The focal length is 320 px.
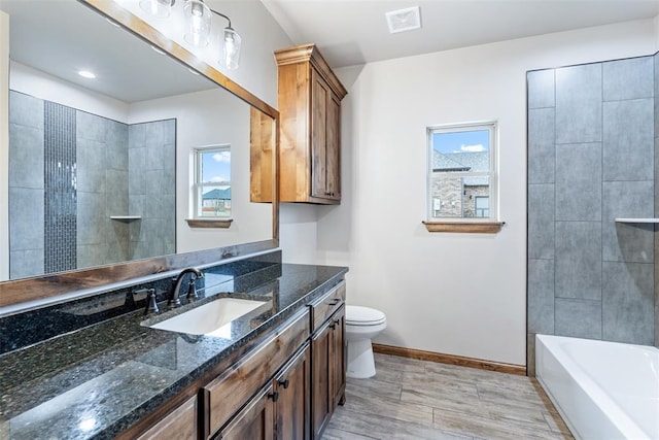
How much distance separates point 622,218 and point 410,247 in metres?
1.55

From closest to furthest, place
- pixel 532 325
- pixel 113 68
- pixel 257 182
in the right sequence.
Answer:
pixel 113 68 < pixel 257 182 < pixel 532 325

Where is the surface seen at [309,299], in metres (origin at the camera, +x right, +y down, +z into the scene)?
(-0.10, 0.38, 1.55)

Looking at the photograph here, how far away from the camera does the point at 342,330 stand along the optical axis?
2.12 metres

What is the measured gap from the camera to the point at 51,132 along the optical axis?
102 cm

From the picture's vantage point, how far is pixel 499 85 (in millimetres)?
2691

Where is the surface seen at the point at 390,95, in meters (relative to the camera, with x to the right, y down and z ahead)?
(0.56, -1.14, 2.98)

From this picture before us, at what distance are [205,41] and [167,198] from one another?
726mm

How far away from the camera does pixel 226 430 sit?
94cm

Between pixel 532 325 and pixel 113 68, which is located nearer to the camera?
pixel 113 68

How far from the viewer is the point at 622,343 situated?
2.42m

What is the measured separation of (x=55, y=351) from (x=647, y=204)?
11.3ft

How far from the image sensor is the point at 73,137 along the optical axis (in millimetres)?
1083

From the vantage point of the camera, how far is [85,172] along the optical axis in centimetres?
112

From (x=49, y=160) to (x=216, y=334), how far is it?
752mm

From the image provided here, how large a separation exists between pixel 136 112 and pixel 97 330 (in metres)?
0.84

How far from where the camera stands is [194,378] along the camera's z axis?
796 mm

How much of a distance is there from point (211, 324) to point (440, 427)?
5.04 ft

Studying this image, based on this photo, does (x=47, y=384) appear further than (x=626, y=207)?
No

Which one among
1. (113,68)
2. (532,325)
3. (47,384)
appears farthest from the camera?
(532,325)

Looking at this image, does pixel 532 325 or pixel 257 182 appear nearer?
pixel 257 182

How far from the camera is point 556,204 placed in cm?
255

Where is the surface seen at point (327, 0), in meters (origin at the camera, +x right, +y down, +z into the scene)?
(-0.01, -1.48, 2.18)
